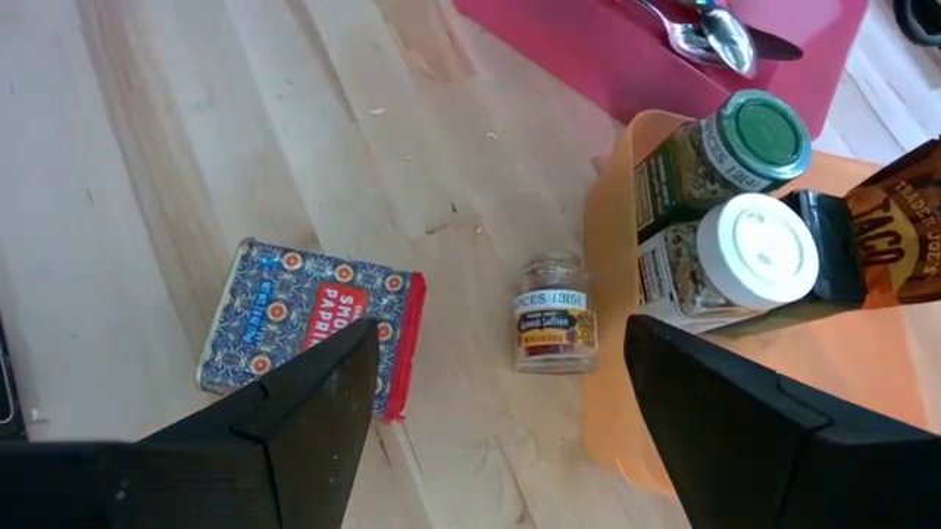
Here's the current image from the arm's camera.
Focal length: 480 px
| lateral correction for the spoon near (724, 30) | Right by 17.0 cm. |
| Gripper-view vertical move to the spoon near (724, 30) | Up. |
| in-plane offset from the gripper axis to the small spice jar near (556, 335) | Right by 2.9 cm / down by 5.5 cm. |
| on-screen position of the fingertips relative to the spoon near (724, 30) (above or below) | Below. |
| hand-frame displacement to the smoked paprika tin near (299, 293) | Left by 8.5 cm / down by 2.8 cm / forward by 9.2 cm. |
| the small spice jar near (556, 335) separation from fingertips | 12.2 cm. |
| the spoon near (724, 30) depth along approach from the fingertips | 28.5 cm. |
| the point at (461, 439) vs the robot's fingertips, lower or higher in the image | Lower. |
